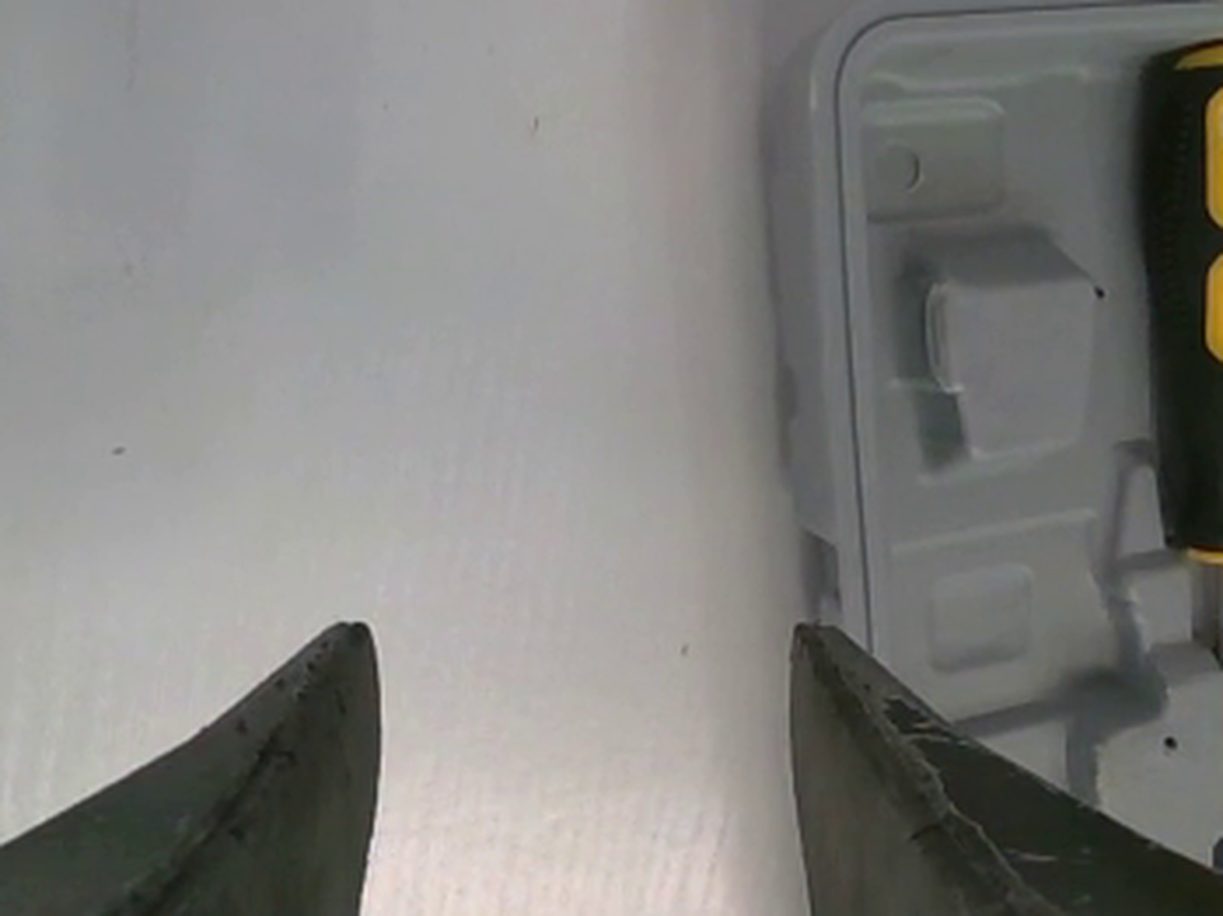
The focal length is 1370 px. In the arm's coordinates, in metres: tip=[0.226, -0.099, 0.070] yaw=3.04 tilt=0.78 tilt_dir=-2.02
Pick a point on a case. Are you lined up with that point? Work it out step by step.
Case: pixel (976, 351)
Where the gripper would land, going straight down: (458, 559)
Error right in the image ≈ 0.078 m
Error up in the image ≈ 0.030 m
Image right, in the arm's axes = (cos(yaw), sin(yaw)) = (cos(3.04), sin(3.04)) = (-0.995, 0.101)
Image up, in the arm's axes = (-sin(yaw), cos(yaw)) = (-0.101, -0.995)
Move = error right × image right + error up × image up = 0.078 × (-0.995, 0.101) + 0.030 × (-0.101, -0.995) = (-0.081, -0.022) m
New position = tip + move = (0.226, -0.099) + (-0.081, -0.022) = (0.145, -0.121) m
Length of the move = √((-0.081)² + (-0.022)²) = 0.084 m
Lined up (within 0.02 m)? 0.084 ≥ 0.02, so no
